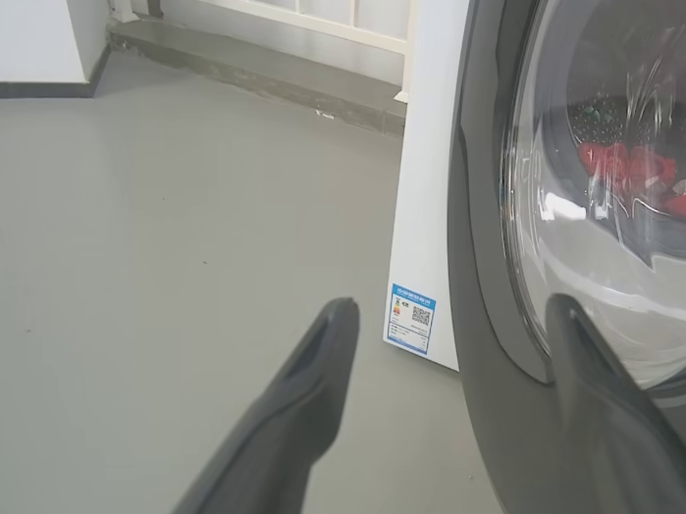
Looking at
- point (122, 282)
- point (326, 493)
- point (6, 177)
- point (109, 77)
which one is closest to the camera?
point (326, 493)

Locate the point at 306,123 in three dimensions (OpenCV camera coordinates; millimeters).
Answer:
(-97, -362, 1324)

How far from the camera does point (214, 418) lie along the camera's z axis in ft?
2.169

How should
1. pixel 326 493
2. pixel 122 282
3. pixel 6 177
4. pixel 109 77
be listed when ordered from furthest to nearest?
pixel 109 77
pixel 6 177
pixel 122 282
pixel 326 493

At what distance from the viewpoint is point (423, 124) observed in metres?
0.505

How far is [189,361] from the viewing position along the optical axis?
0.739 m

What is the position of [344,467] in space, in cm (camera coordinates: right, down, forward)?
(0.4, 25.4, 60.2)

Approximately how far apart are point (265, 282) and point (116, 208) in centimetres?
37.7

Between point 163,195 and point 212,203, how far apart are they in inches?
4.12

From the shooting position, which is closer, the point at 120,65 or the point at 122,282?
the point at 122,282

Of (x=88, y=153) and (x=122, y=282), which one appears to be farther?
(x=88, y=153)

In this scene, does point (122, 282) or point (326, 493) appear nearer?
point (326, 493)

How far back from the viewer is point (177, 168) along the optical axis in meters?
1.149

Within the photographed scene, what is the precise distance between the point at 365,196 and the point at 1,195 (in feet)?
2.318

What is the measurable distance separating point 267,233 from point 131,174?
37.6 cm

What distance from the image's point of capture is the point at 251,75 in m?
1.346

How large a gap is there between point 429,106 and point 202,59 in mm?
1095

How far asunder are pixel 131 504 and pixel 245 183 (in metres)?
0.680

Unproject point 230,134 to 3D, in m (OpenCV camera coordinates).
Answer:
(-0.277, -0.306, 1.265)

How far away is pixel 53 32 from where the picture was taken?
1.274m

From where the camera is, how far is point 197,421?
66.1cm

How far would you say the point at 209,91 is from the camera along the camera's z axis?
1.452 meters

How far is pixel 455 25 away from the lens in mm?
431
